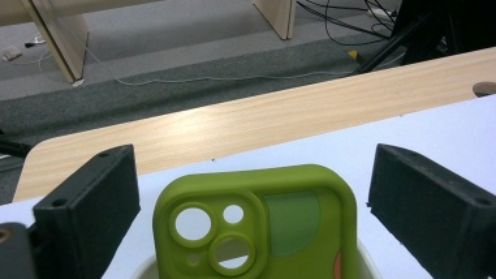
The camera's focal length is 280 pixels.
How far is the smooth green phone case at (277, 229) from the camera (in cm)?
10.3
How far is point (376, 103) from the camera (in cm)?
33.9
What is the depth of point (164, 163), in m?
0.30
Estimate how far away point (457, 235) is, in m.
0.07
